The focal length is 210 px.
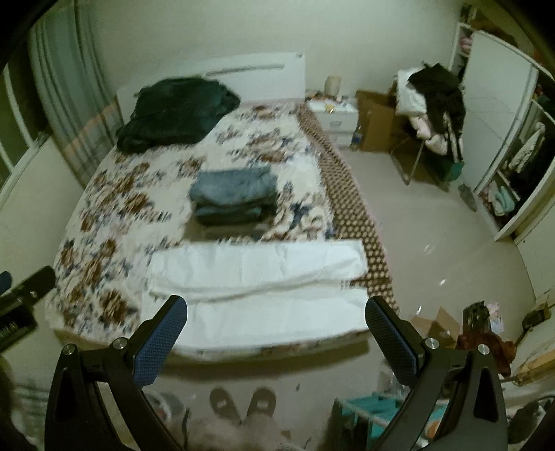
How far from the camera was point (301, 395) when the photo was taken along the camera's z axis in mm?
859

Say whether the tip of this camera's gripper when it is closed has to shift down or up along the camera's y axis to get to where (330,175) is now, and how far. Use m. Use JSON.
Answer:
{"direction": "up", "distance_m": 0.311}

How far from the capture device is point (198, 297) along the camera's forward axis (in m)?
0.612

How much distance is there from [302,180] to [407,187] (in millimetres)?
1423

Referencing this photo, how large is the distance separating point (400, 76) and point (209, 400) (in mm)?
2761

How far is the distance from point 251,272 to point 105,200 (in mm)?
894

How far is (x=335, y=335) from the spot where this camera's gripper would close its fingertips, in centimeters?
52.4

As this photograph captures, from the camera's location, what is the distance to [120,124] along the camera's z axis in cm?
144.8

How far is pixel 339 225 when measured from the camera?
76.6 cm

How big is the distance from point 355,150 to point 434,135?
2.852 ft

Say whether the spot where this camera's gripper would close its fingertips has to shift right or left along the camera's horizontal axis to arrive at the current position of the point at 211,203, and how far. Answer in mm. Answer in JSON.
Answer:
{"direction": "left", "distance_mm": 206}

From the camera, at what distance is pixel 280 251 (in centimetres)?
69.6

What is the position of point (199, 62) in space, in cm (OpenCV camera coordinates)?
(-64.7, -147.2, 128.9)

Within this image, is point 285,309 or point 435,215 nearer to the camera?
point 285,309

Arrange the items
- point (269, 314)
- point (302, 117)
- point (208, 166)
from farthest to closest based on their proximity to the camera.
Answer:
point (302, 117) → point (208, 166) → point (269, 314)

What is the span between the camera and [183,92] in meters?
1.163

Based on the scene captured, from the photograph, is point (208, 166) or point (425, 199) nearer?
point (208, 166)

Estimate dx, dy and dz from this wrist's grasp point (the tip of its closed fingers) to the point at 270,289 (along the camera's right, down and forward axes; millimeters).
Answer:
(-15, 132, 515)

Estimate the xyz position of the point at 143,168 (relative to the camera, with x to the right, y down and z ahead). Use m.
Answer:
(-0.738, -0.370, 0.989)

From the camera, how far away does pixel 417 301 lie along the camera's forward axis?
3.712ft

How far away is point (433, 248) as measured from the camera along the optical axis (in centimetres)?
135.7

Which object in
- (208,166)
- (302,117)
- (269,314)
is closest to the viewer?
(269,314)

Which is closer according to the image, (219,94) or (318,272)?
(318,272)

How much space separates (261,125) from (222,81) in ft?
2.440

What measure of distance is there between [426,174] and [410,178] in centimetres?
44.5

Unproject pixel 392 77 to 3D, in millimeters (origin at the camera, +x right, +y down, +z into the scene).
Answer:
(1264, -1700, 1578)

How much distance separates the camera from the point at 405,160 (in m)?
1.960
